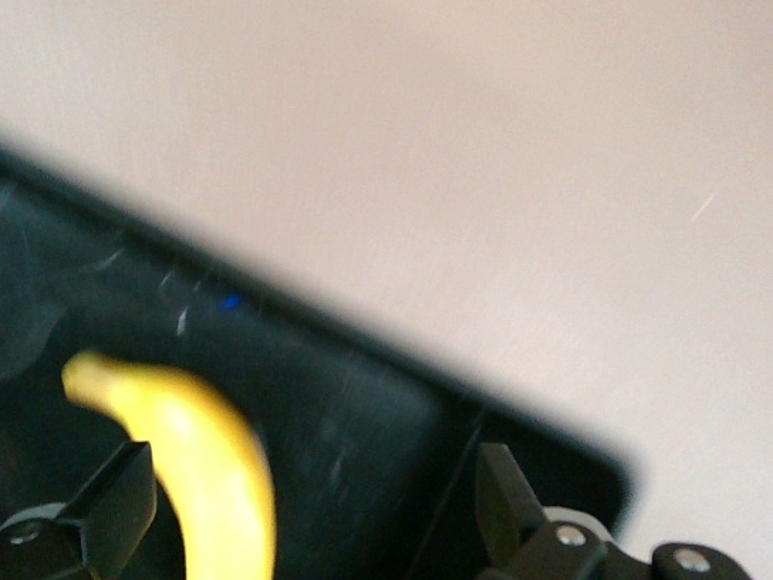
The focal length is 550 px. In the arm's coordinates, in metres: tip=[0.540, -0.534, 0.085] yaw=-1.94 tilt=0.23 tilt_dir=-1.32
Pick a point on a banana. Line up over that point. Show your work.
Banana: pixel (211, 472)
Where the gripper would land: (291, 415)
Offset right in the picture ≈ -0.036 m
Offset up in the picture ≈ -0.017 m
Picture right, in the arm's axes = (cos(yaw), sin(yaw)) = (cos(-1.94), sin(-1.94)) = (-0.361, -0.933)
Picture up, in the arm's axes = (-sin(yaw), cos(yaw)) = (0.933, -0.361)
Move = offset right × picture right + offset up × picture up = -0.036 × (-0.361, -0.933) + (-0.017) × (0.933, -0.361) = (-0.003, 0.040) m
New position = tip + move = (0.540, -0.534) + (-0.003, 0.040) = (0.537, -0.494) m
Distance to move = √((-0.003)² + 0.040²) = 0.040 m
Already lined up (within 0.02 m)? 0.040 ≥ 0.02, so no
